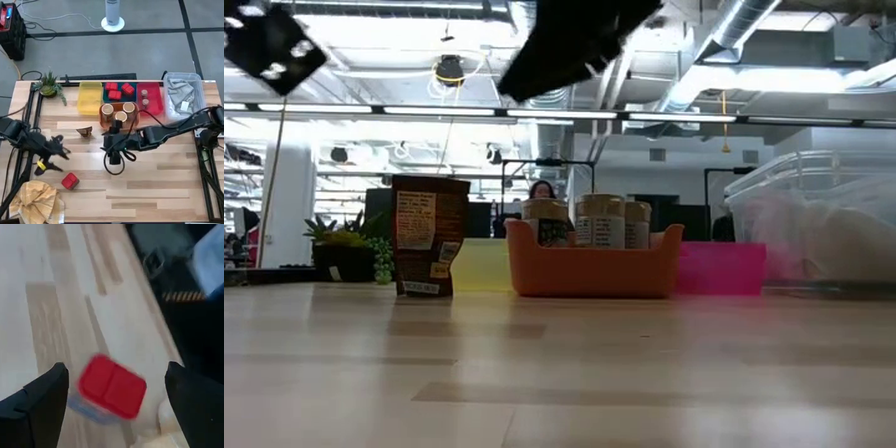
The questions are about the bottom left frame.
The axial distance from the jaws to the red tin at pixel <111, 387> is 71 millimeters.
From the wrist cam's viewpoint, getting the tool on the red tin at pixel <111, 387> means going down.
